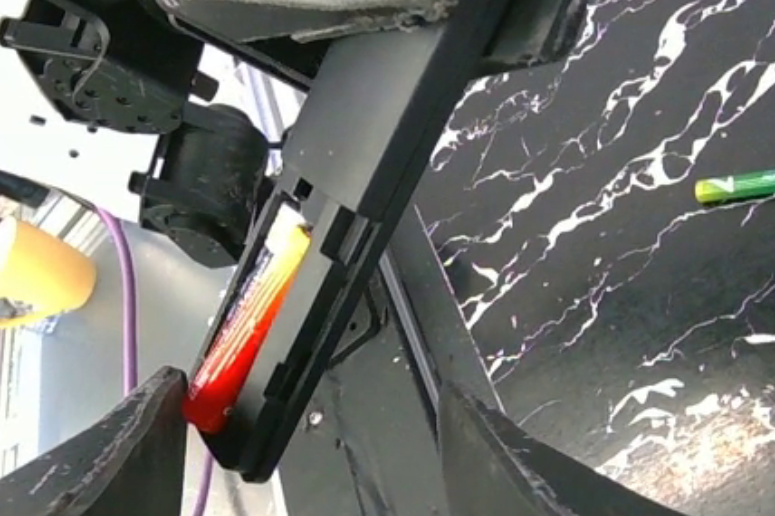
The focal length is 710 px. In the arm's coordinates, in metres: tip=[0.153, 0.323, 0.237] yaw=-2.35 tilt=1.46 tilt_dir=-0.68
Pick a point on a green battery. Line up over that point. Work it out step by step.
Green battery: at (757, 183)
Going straight down, the gripper lands at: (324, 400)
Gap right in the image ≈ 0.070 m
Gap up in the image ≈ 0.147 m
Image right, in the arm's axes = (cos(yaw), sin(yaw)) = (cos(-2.35), sin(-2.35)) = (-0.703, -0.711)
Image up, in the arm's axes = (-sin(yaw), cos(yaw)) = (0.711, -0.703)
Move = gap right × image right + gap up × image up = 0.070 × (-0.703, -0.711) + 0.147 × (0.711, -0.703) = (0.055, -0.153) m
Goal = tip + move = (0.153, 0.323) + (0.055, -0.153) = (0.208, 0.170) m
Length of the move = √(0.055² + (-0.153)²) = 0.163 m
Lined up before the move (within 0.02 m)? 0.163 ≥ 0.02, so no
